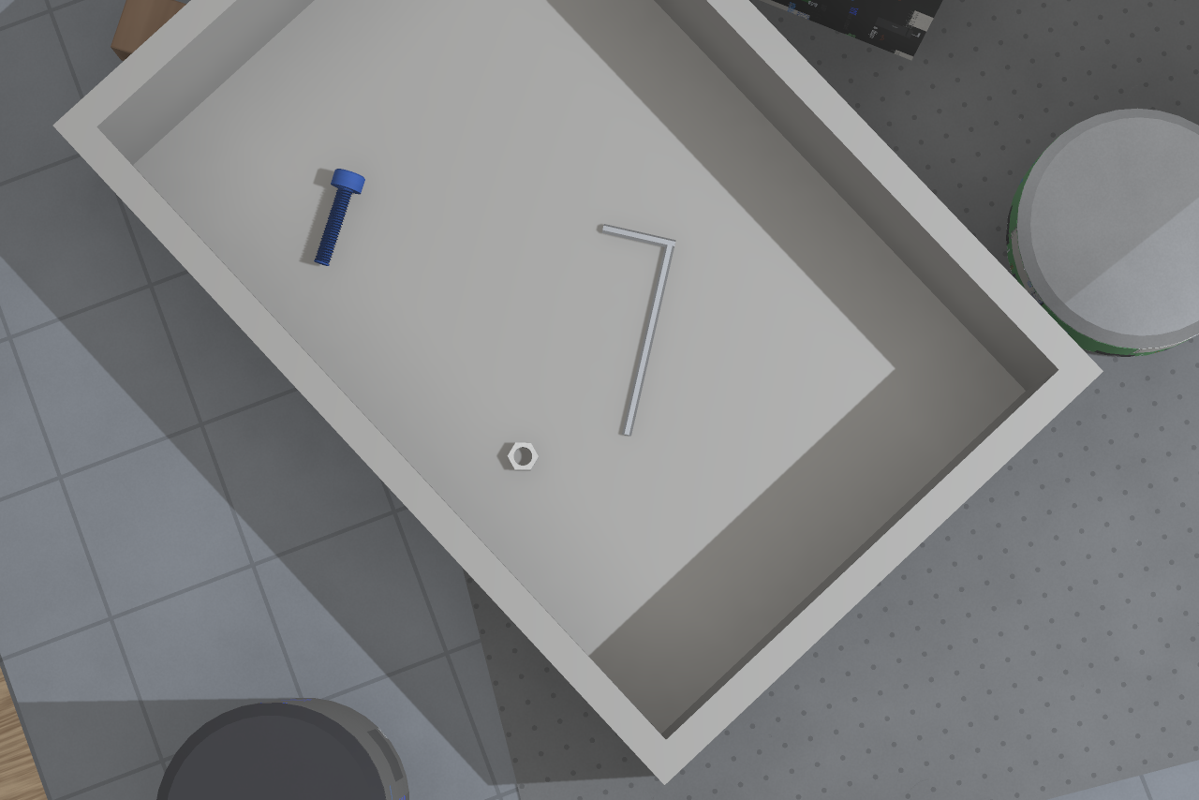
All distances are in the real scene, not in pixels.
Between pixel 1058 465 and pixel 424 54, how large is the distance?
0.893ft

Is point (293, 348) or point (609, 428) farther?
point (609, 428)

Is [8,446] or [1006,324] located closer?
[1006,324]

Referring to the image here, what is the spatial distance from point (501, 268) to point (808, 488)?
0.136 m

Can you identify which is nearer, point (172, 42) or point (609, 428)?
point (172, 42)

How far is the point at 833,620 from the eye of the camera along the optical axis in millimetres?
909

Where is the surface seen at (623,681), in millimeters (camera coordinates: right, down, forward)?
(8, 100, 979)

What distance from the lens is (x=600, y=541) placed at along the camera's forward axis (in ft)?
3.226

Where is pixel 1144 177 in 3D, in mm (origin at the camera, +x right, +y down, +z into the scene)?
(190, -78, 963)

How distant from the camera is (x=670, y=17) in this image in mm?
1001

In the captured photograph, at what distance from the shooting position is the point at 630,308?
3.251 ft

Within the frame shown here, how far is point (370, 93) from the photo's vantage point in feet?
3.275

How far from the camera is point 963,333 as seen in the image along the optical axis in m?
0.990

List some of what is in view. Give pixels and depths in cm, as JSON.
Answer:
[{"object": "hex key", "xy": [652, 314], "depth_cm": 98.8}]

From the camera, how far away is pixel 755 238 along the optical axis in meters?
0.993

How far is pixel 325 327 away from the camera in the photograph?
99.0 cm

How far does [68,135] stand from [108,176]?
0.064ft

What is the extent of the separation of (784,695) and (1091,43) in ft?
0.858
